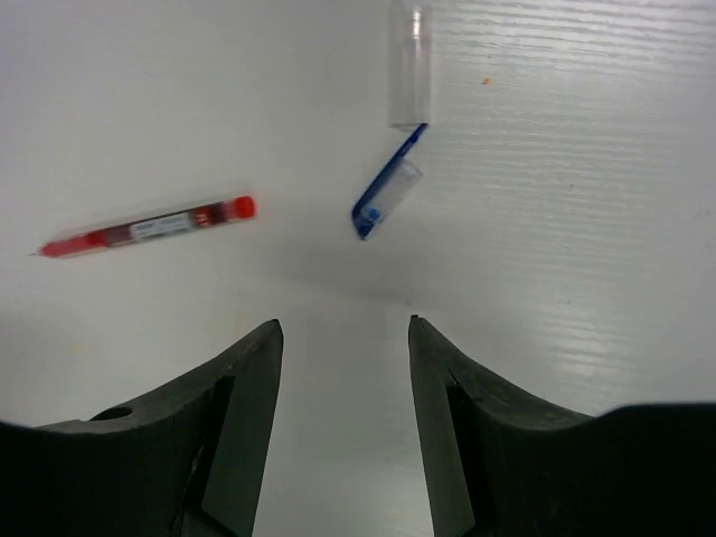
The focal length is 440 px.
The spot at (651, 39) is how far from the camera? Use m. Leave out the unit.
0.148

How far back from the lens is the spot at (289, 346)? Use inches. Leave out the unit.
8.1

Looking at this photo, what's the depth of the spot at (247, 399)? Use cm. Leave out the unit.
10.3

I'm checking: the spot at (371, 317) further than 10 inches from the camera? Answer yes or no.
no

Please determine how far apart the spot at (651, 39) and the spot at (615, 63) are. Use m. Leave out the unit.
0.012

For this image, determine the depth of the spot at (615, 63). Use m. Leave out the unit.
0.152

